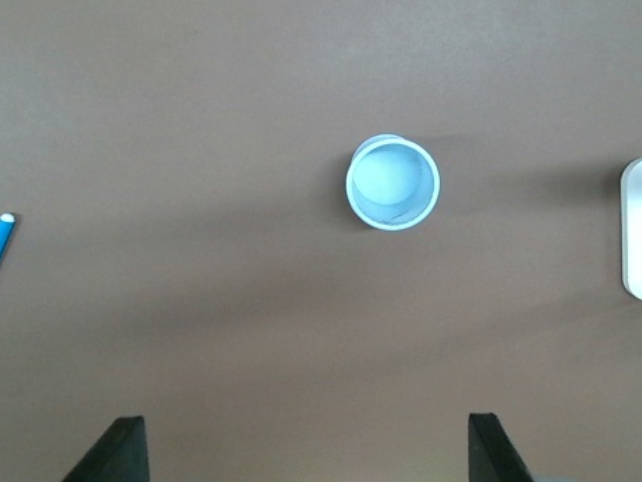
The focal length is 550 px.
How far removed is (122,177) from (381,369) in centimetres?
38.3

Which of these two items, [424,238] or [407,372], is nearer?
[424,238]

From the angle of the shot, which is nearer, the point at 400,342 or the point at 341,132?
the point at 341,132

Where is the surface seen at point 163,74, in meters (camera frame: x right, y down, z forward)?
(-0.174, -0.185, 0.606)

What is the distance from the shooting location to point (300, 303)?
26.06 inches

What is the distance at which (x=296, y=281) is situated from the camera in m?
0.656

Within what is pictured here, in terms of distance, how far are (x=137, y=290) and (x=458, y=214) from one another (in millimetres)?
392

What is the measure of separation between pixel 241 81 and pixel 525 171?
0.335m

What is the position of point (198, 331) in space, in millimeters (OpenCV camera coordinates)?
(-148, 110, 677)

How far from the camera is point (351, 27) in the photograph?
1.915 ft

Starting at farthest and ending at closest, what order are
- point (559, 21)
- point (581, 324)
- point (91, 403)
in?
point (91, 403) → point (581, 324) → point (559, 21)

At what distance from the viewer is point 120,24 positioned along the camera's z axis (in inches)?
23.48

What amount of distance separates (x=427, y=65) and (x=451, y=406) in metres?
0.413

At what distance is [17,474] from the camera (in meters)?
0.739

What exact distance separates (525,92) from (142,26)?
1.399 ft

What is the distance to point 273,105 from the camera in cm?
60.8

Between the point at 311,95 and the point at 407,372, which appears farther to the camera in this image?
the point at 407,372

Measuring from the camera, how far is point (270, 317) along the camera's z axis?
2.192 feet

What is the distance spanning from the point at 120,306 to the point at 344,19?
0.426m

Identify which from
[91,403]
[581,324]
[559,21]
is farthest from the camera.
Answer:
[91,403]

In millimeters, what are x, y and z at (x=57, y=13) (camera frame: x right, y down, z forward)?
(-287, -249, 597)

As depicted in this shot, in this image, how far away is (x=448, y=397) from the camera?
0.682m

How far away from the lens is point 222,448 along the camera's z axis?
0.715m
